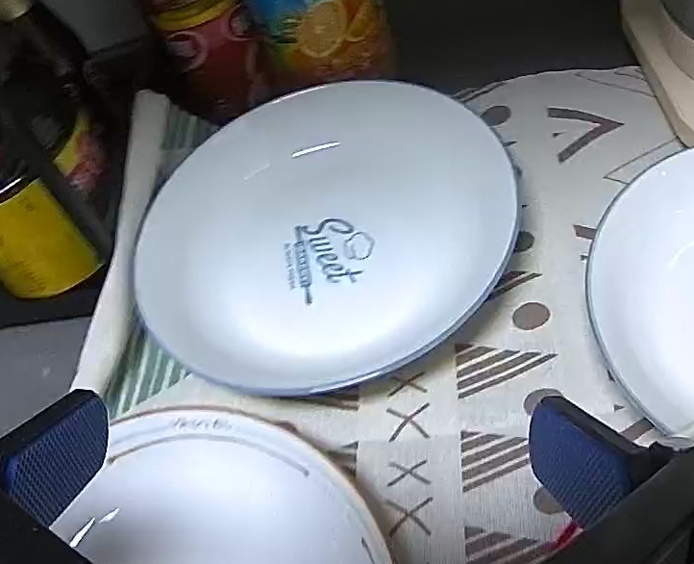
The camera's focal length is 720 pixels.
greater camera distance (pixel column 550, row 259, pixel column 488, row 61):
Pixel column 488, row 61
distance camera to pixel column 85, row 198:
378 mm
pixel column 444, row 203 vs pixel column 314, row 543 farther:
Pixel column 444, row 203
pixel column 372, row 377 depth value:
312 mm
pixel column 307, row 350 z distance from camera:
360 mm
